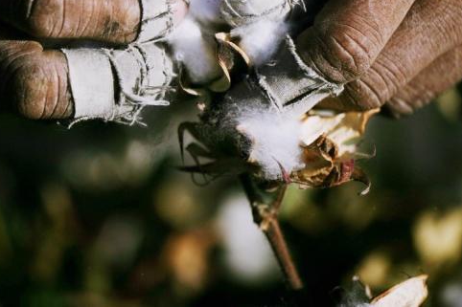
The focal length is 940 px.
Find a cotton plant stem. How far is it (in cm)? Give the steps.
Pixel: (272, 230)
Edge pixels: (246, 174), (298, 289)
Apparent size = sqrt((298 - 246)^2 + (289 - 174)^2) = 126 px
True size ≈ 4.2 cm
Depth = focal length * true size / apparent size = 940 * 4.2 / 126 = 31.3 cm
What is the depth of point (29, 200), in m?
0.465
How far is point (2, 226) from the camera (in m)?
0.449
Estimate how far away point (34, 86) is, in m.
0.270
